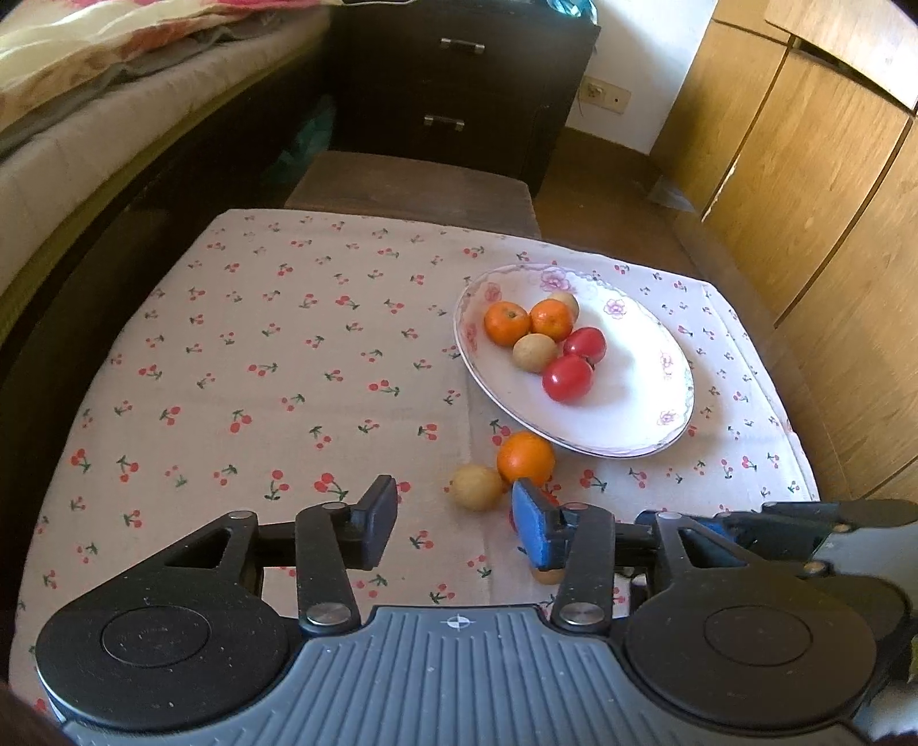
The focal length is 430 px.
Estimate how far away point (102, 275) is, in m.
0.23
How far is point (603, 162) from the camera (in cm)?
124.8
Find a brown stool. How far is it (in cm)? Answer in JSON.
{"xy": [413, 184], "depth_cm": 45.6}
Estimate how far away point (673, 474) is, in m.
0.28
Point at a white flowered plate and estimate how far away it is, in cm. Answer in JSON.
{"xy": [643, 414], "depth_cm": 29.2}
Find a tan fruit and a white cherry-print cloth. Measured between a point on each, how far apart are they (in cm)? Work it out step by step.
Tan fruit: at (478, 486), depth: about 22.2 cm
White cherry-print cloth: at (259, 373), depth: about 25.5 cm
Offset across the image: about 15.1 cm
Depth offset = 25.5 - 22.2 = 3.3 cm
Total distance = sqrt(offset across the image^2 + depth offset^2) = sqrt(15.1^2 + 3.3^2) = 15.5 cm
